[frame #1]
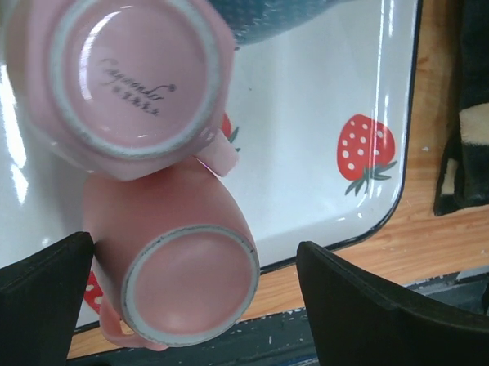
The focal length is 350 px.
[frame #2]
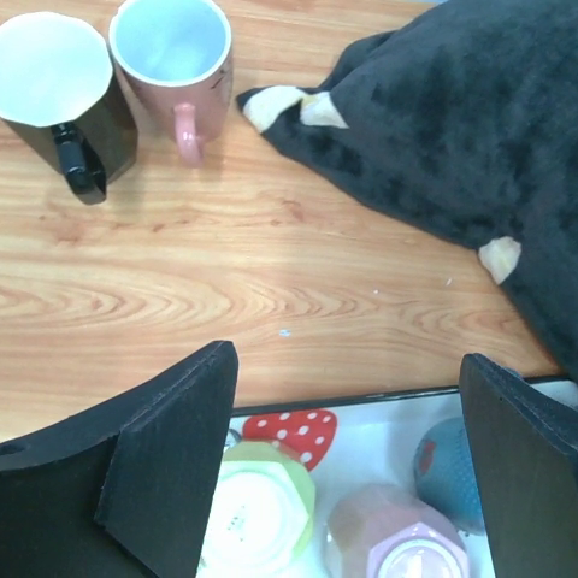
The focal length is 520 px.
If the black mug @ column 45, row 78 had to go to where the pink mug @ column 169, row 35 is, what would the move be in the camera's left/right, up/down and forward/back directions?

6.9 centimetres to the right, 4.8 centimetres up and 3.9 centimetres forward

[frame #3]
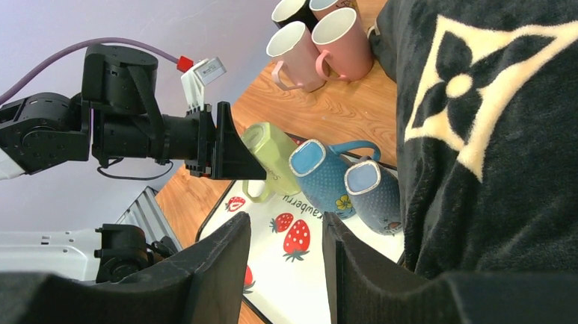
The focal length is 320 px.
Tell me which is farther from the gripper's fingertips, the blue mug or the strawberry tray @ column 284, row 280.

the strawberry tray

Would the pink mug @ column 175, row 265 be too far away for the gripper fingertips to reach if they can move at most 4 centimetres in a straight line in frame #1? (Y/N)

N

